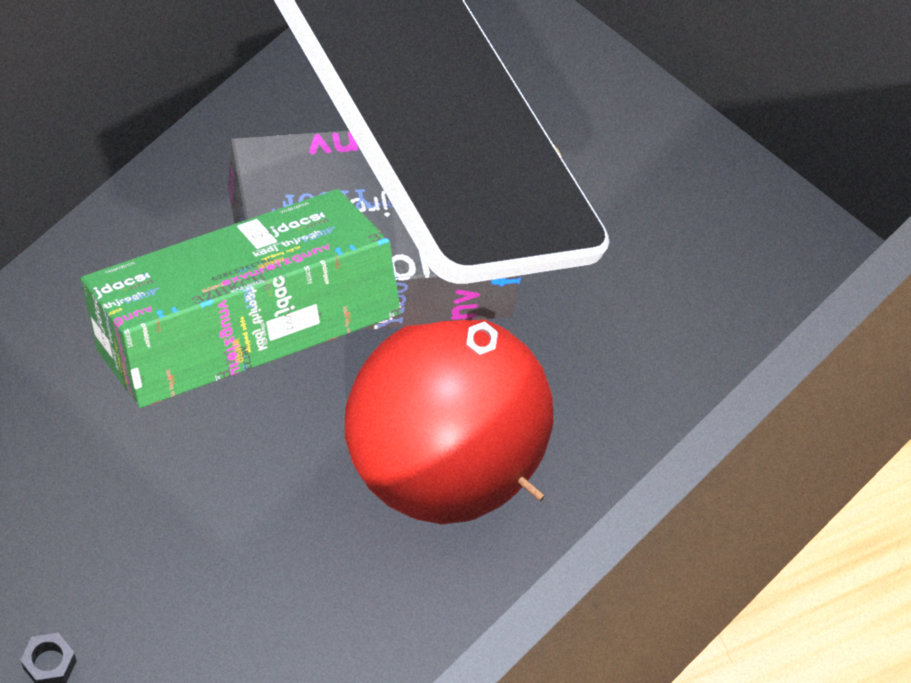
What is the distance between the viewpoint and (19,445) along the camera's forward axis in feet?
3.40

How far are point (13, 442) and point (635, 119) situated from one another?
265 millimetres

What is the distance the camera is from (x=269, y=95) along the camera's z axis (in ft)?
3.63

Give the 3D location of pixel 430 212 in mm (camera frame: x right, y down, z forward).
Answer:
(-8, -43, 953)

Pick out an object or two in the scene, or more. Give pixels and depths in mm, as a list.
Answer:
- nut [43, 646]: 994 mm

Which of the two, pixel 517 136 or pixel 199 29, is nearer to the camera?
pixel 517 136

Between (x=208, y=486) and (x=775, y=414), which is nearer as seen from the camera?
(x=775, y=414)

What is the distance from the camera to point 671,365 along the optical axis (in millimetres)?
1051

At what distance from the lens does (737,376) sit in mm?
1049

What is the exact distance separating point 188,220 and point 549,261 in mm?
177

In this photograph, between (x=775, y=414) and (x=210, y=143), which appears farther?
(x=210, y=143)

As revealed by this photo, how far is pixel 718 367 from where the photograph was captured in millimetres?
1051

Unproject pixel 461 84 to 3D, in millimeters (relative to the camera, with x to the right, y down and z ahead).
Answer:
(2, -89, 1000)

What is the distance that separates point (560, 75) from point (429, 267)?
172 mm

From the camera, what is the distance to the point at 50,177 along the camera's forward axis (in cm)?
105.3

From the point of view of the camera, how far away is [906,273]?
2.881ft

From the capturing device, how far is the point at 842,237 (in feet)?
3.53

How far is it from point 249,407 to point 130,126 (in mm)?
118
